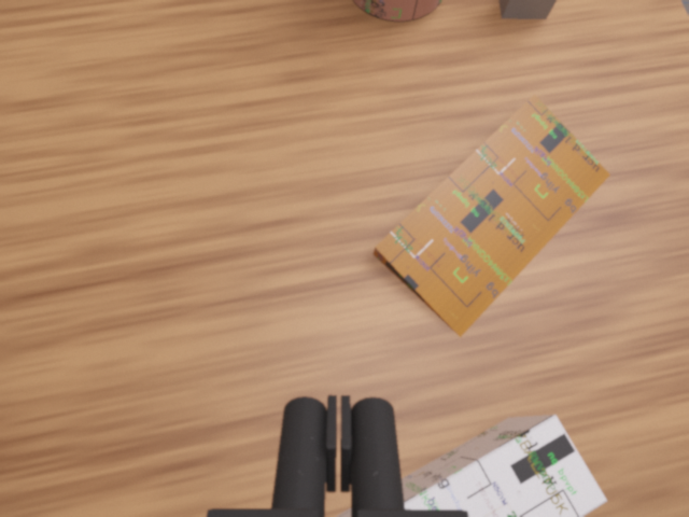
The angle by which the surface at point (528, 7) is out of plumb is 0°.
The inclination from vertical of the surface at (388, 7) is 0°.
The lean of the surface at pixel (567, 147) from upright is 79°.
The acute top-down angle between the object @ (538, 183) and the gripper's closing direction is 46°.
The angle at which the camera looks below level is 72°.
